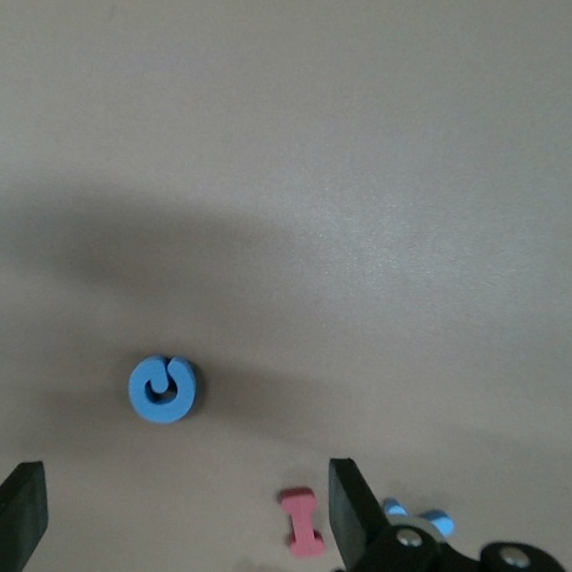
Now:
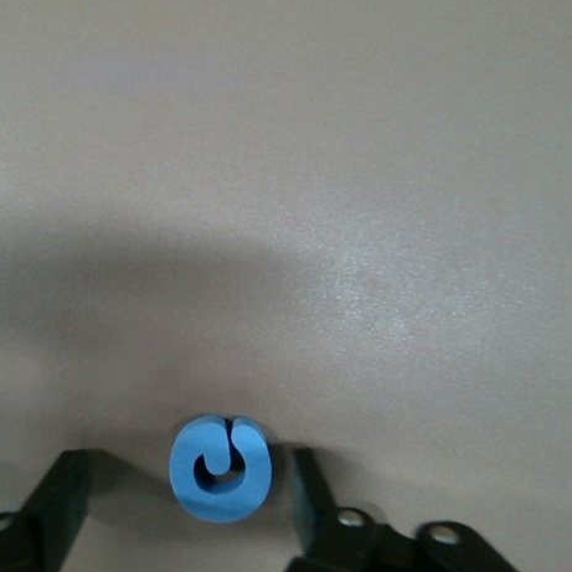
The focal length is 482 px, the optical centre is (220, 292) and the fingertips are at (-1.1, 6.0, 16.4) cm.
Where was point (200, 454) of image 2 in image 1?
[148, 379]
